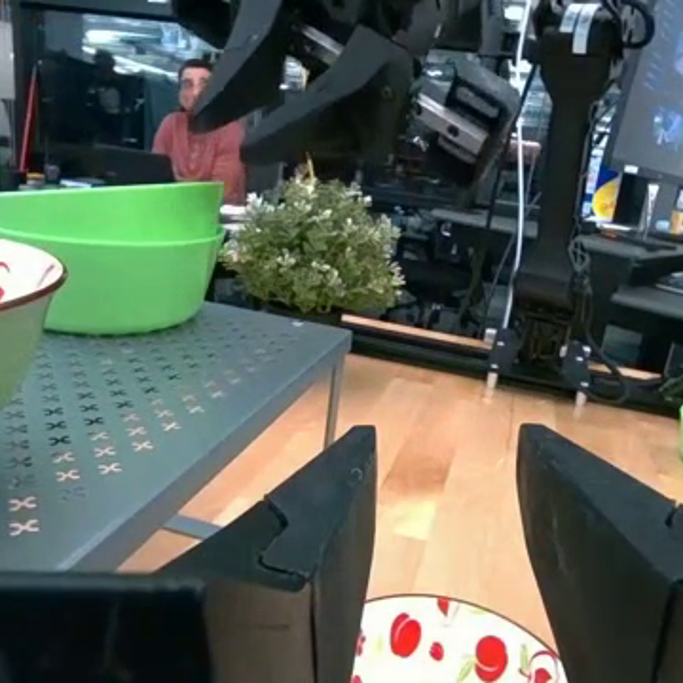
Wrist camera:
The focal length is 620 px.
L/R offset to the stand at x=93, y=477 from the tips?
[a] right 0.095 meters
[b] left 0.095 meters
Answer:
b
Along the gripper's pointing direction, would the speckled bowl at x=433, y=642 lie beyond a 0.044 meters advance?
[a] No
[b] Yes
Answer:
b
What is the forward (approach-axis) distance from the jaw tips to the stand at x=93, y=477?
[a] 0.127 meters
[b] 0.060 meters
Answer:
b
